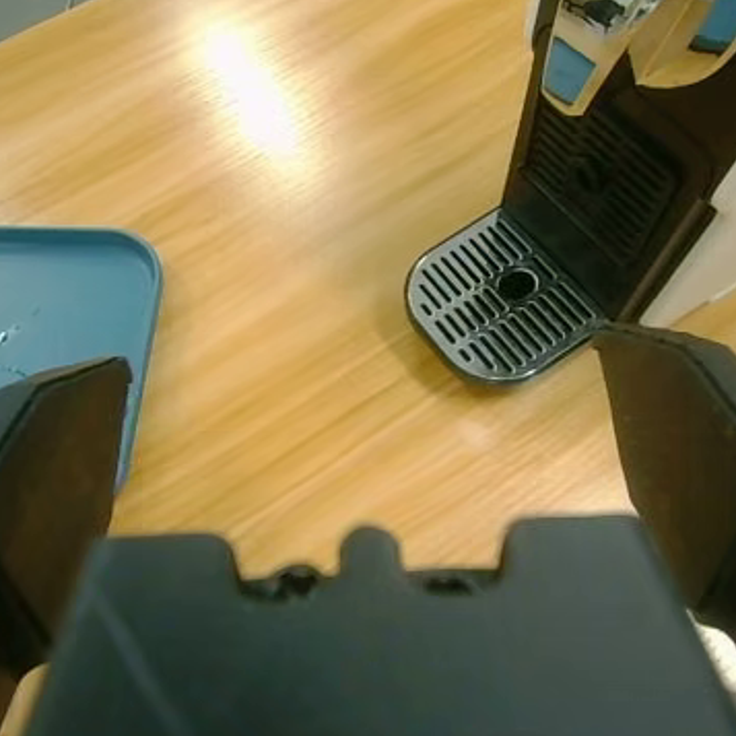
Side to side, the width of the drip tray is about 81 mm.
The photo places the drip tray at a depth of 293 mm.
